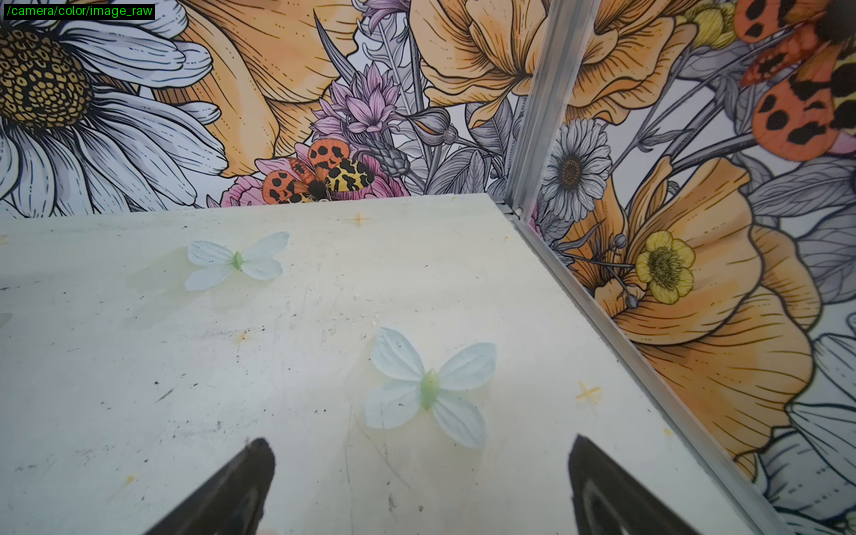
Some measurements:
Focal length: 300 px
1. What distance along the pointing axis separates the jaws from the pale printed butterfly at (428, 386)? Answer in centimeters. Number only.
11.1
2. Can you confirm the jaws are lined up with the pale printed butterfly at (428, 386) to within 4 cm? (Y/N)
N.
